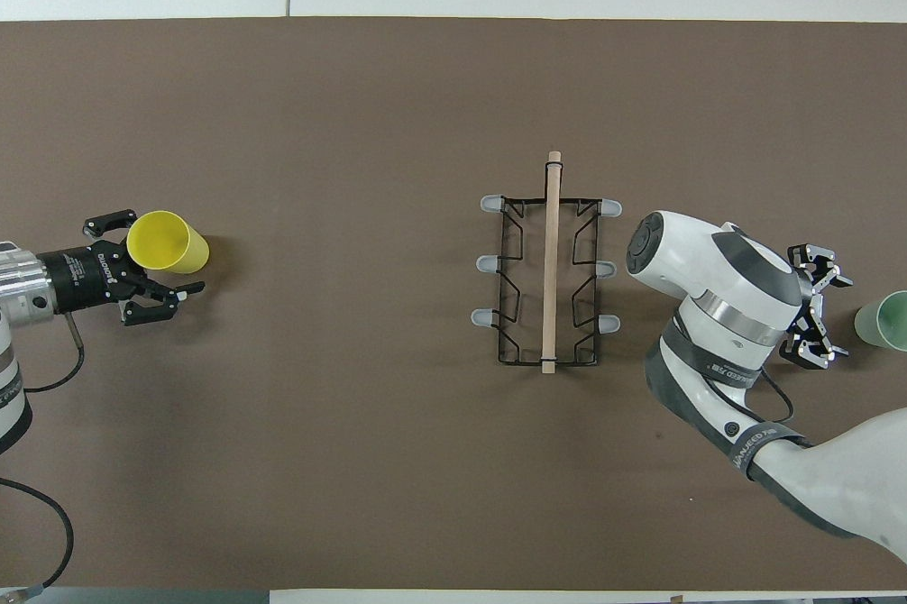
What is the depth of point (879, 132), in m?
0.879
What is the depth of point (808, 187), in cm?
87.6
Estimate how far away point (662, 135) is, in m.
0.879
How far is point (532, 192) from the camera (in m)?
0.872
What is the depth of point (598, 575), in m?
0.813
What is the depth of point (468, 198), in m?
0.874
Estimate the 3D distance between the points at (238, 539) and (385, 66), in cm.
67.7
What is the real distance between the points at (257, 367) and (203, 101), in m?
0.390
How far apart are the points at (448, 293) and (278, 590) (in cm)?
44.7
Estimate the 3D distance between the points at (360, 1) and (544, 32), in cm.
27.5
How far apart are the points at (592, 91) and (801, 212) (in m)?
0.342
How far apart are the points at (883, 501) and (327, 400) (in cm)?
67.7
